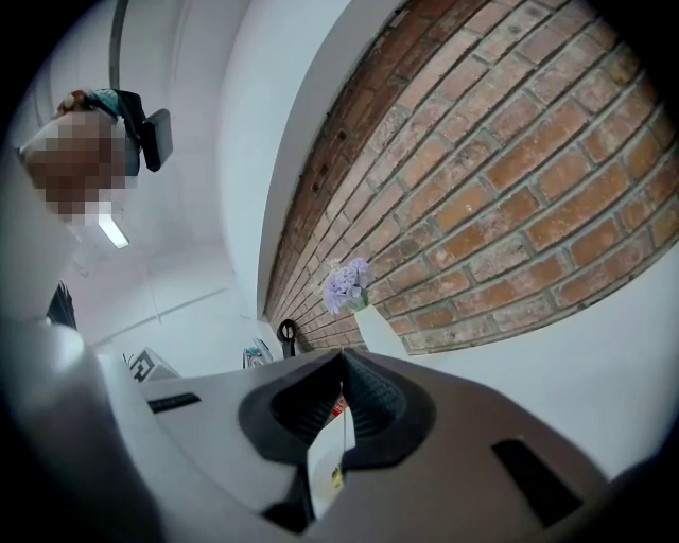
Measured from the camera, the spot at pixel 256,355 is 162.3 centimeters away.
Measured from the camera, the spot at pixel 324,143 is 42.7 centimeters away.
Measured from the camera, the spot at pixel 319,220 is 56.8 centimeters away.
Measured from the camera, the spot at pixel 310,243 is 66.8 centimeters away.
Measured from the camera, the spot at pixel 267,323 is 233.1 centimeters away.
